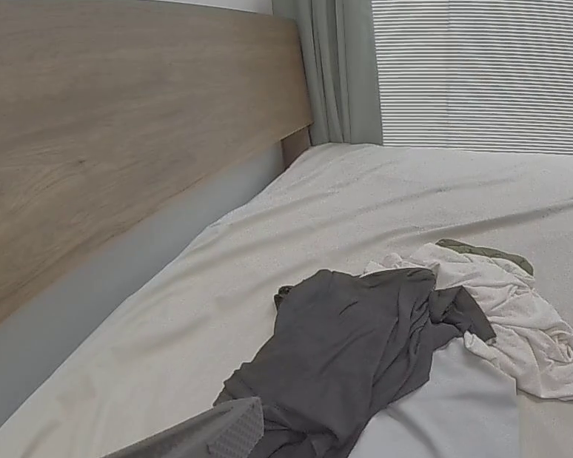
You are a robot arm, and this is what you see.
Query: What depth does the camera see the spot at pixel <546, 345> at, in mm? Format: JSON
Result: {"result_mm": 372}
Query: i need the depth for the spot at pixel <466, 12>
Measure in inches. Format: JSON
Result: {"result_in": 46}
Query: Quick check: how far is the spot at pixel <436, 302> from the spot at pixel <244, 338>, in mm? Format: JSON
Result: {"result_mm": 262}
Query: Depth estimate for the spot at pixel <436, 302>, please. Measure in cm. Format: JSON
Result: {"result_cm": 47}
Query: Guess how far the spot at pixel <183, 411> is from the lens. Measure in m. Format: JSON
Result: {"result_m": 0.43}
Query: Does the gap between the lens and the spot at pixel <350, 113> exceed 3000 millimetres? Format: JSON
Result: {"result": false}
